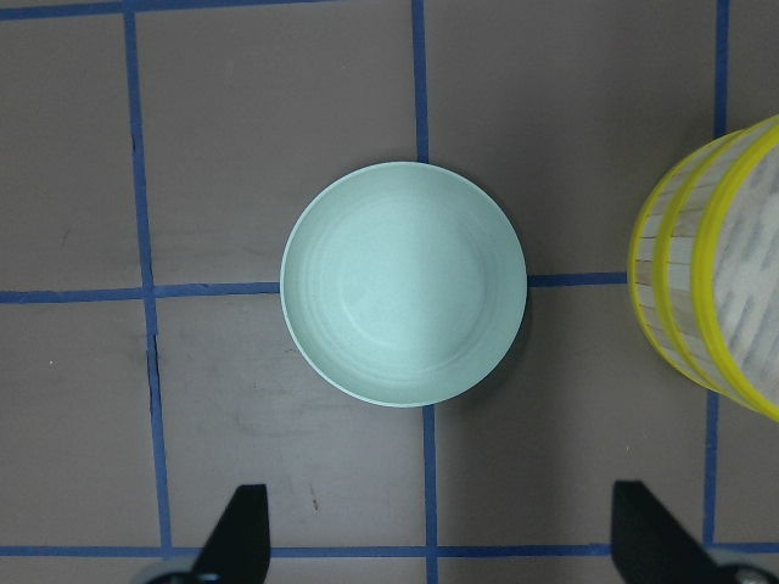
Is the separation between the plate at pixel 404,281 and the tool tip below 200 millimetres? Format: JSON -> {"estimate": false}
